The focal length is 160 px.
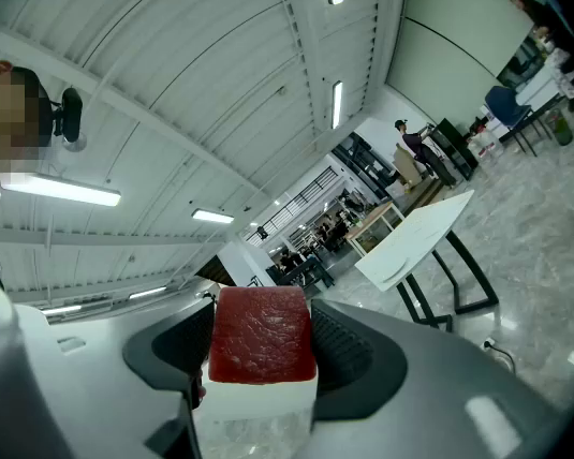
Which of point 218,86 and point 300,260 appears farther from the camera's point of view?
point 300,260

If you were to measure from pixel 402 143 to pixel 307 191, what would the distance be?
135.26 inches

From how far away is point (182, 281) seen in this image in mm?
4705

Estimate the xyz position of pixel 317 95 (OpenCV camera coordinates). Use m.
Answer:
(0.616, -2.397, 2.439)

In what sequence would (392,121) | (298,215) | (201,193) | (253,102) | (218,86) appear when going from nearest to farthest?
(218,86)
(253,102)
(201,193)
(392,121)
(298,215)

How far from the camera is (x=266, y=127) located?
241.2 cm

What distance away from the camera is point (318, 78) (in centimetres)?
207.7

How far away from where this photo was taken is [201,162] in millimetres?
2092

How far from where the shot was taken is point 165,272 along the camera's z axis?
13.510ft

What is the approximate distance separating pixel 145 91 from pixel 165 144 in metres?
0.676

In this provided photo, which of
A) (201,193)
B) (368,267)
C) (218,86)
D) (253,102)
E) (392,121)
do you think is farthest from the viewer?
(392,121)

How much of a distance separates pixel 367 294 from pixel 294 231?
3543 millimetres

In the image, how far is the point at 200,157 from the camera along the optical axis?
182.0 centimetres

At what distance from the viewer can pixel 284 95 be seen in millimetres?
2068

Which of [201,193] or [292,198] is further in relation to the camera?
[292,198]

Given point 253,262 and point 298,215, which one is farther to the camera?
point 298,215

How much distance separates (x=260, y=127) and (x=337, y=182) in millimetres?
4255

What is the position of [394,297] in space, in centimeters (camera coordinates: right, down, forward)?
(133.2, 83.3, 178.7)

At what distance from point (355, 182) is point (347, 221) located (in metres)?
2.427

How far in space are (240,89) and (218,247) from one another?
14.566ft

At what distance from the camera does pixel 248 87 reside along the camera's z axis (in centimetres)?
157.7

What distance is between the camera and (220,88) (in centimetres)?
136.5

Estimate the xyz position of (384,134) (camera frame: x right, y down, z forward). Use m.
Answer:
(3.051, -2.822, 4.228)
